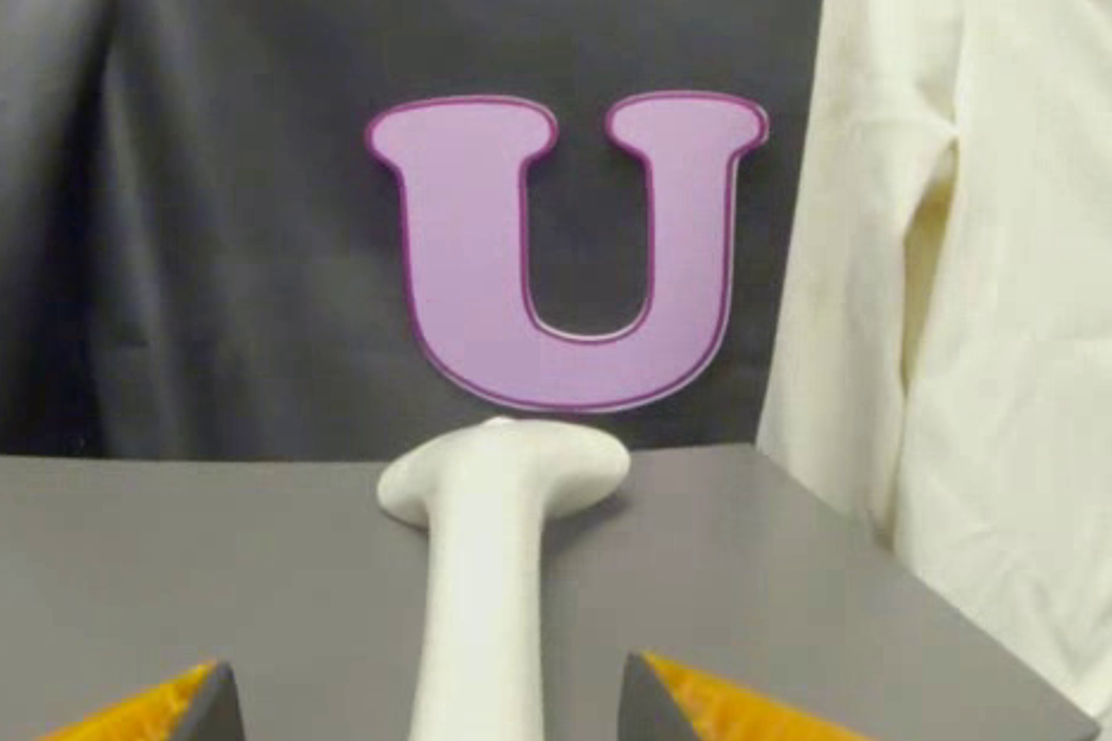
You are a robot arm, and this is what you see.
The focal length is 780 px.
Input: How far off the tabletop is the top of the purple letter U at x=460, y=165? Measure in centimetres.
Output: 24.7
